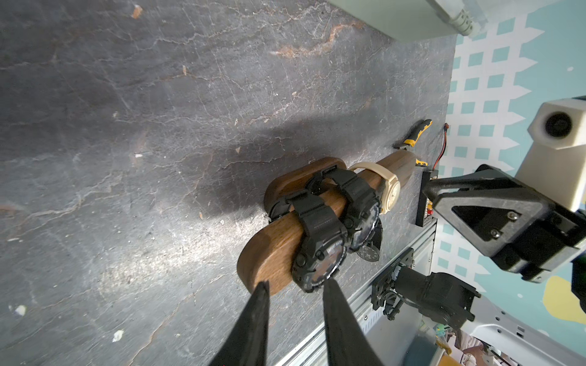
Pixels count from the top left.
If the image were cropped to keep only x >= width / 2, would the beige watch at <389, 197> be cut out? no
Would nudging the beige watch at <389, 197> a little to the right in the camera's view make the gap between the beige watch at <389, 197> and the gripper smaller or larger? larger
